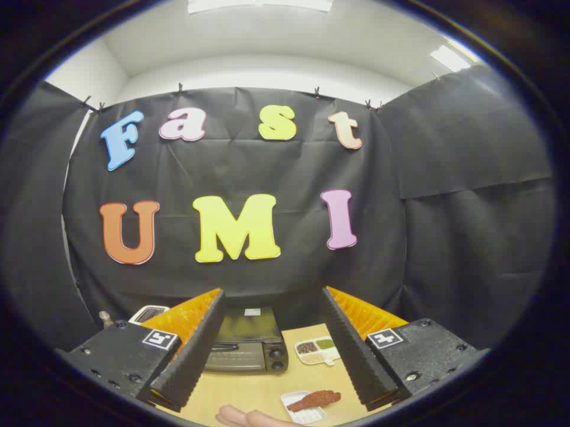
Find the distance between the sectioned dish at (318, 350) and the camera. 47.8 cm.
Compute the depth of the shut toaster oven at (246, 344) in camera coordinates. The shut toaster oven at (246, 344) sits about 33.9 cm away.
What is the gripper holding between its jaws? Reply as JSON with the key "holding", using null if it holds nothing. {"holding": null}
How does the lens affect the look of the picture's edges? Curved fisheye view with dark corners
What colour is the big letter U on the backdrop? Orange-red
